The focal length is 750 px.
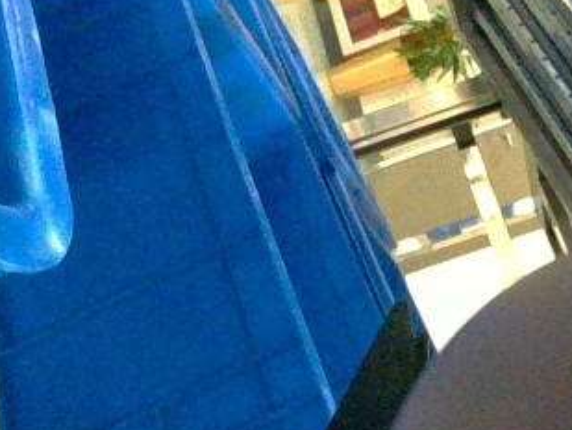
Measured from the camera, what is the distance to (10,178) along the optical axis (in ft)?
0.553

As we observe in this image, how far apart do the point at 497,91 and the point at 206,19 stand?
0.754 metres

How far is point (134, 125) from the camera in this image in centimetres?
45.1

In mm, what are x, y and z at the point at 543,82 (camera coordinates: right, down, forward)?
(395, -204, 1088)

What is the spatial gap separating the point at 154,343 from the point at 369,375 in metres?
0.294

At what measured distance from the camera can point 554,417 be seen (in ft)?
0.236

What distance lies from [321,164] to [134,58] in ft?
1.564

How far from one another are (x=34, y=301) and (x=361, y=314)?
0.341 m

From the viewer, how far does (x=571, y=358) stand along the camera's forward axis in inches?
2.92

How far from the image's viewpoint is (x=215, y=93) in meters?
0.439

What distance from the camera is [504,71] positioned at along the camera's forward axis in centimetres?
123.2

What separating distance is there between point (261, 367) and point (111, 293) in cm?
9.6

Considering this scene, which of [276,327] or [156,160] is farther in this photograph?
[156,160]

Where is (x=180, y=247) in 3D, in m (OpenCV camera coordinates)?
(-0.054, 0.016, 0.403)

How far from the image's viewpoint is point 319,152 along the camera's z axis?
0.930 metres

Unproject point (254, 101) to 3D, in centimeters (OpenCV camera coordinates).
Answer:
(-3.0, -11.5, 74.4)

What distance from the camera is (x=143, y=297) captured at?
39.7 centimetres

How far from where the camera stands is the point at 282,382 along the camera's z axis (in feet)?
1.148

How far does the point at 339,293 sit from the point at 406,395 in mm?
612
